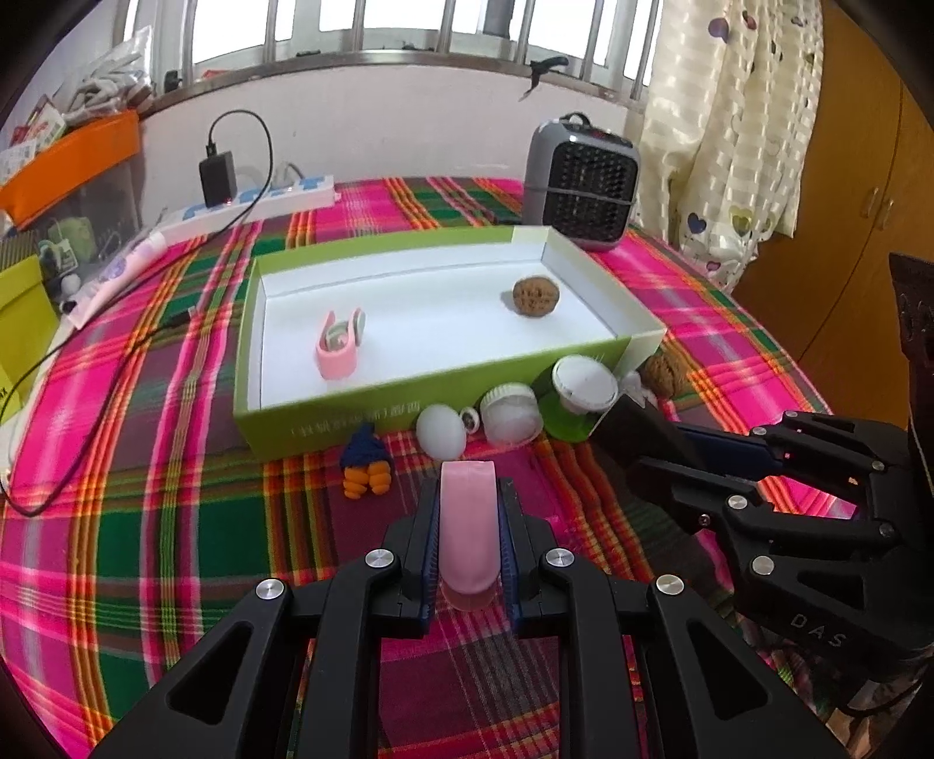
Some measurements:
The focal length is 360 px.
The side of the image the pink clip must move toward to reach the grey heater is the right.
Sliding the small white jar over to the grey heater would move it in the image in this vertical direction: up.
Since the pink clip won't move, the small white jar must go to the left in the image to meet it.
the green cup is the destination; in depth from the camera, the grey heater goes closer
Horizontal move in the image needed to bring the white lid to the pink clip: left.
